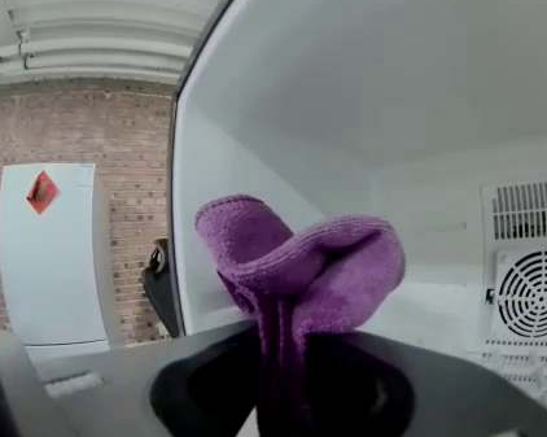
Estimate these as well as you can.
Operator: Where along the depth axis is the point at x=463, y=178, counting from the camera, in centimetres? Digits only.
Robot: 12.1
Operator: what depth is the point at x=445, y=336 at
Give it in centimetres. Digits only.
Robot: 12.6
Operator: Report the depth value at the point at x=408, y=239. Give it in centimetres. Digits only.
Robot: 16.7
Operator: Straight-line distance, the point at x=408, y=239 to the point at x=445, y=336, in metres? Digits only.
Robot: 0.102
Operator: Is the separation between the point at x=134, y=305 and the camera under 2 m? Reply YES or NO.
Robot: YES
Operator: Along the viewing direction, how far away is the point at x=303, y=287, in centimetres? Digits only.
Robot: 8.7
